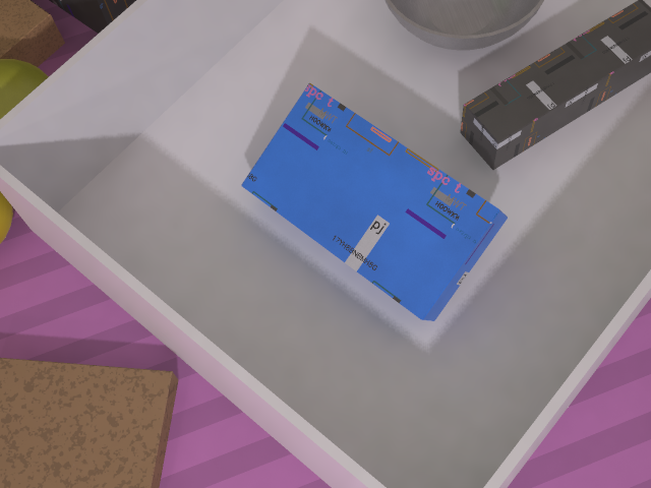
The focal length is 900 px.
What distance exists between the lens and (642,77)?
726mm

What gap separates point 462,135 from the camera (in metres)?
0.71

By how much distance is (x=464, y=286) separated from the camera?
2.160ft

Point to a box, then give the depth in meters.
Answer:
(373, 203), 0.633 meters

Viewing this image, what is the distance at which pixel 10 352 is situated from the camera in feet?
2.18

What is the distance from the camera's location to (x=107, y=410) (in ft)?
2.02

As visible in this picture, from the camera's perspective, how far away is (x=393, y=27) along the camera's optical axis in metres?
0.77

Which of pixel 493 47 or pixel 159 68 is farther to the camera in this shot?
pixel 493 47

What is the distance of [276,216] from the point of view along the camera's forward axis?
69.5 cm

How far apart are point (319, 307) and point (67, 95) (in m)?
0.24

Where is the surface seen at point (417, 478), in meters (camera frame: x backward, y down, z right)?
(-0.600, 0.156, 0.061)

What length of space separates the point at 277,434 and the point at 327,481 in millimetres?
46

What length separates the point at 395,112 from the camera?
0.73 m

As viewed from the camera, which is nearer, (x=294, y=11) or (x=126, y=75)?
(x=126, y=75)

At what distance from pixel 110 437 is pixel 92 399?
3.1 cm

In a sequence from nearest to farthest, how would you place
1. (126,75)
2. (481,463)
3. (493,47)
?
1. (481,463)
2. (126,75)
3. (493,47)

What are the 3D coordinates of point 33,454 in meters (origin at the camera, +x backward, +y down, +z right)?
(-0.606, 0.142, -0.197)

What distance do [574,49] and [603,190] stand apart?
0.11 meters
